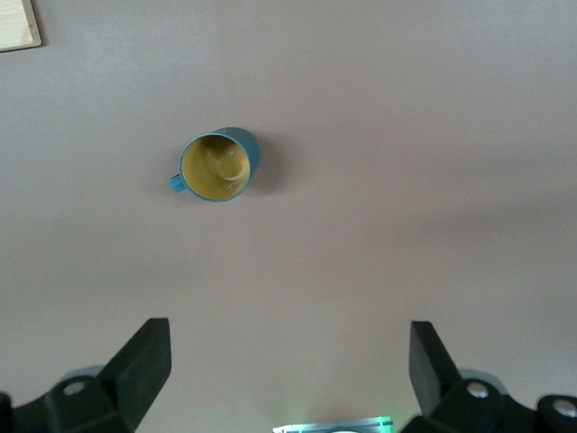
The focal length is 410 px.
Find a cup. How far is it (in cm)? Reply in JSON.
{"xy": [218, 161], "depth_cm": 55.9}
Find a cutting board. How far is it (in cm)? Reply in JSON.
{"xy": [7, 18], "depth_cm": 51.4}
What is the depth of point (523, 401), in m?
0.66
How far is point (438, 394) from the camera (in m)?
0.11
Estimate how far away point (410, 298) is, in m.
0.61
